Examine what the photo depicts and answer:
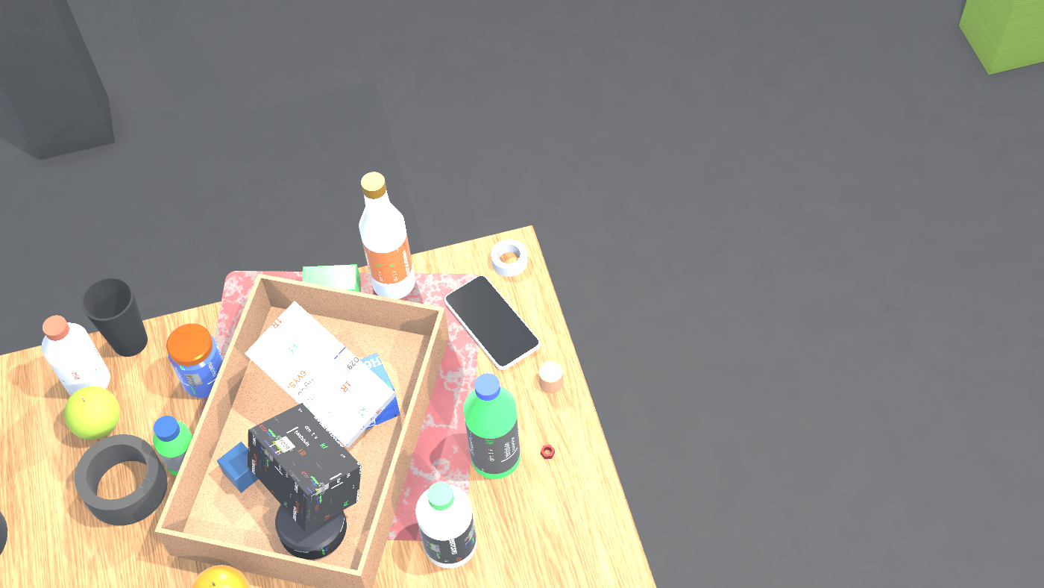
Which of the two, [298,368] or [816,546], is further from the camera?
[816,546]

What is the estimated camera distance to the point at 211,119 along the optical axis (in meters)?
3.12

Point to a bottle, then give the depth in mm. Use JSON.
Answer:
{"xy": [492, 428], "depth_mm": 1681}

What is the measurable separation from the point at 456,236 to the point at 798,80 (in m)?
0.85

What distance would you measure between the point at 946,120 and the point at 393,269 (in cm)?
162.3

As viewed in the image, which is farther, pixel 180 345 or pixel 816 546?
pixel 816 546

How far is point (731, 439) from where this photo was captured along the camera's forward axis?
2.65m

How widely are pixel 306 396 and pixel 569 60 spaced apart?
1609 millimetres

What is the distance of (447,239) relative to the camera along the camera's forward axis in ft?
9.57

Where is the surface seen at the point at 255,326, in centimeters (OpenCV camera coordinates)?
(-36.0, 4.4, 189.8)

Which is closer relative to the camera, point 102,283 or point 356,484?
point 356,484

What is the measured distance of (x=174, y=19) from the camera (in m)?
3.28

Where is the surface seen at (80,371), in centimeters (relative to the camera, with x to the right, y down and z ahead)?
(-57.3, 10.1, 182.5)

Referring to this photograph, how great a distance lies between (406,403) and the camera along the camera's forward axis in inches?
73.08

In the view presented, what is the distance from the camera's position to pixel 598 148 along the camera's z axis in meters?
3.03

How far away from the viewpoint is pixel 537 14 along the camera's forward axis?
3250 millimetres

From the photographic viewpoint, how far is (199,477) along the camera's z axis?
1792mm

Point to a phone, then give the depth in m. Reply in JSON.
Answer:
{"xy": [492, 322], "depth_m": 1.912}

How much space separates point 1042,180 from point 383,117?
141.1 centimetres
